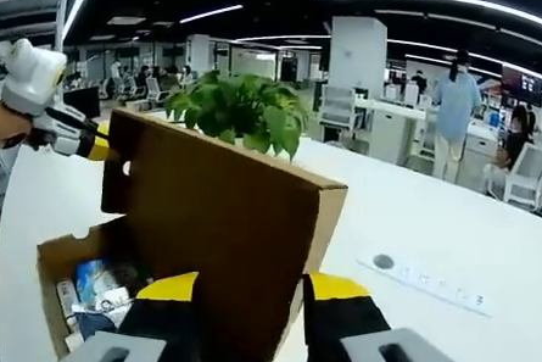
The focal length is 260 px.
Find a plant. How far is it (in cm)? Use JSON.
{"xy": [255, 109], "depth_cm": 59.8}
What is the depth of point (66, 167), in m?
0.73
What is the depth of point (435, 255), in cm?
39.2
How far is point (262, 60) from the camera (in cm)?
560.0
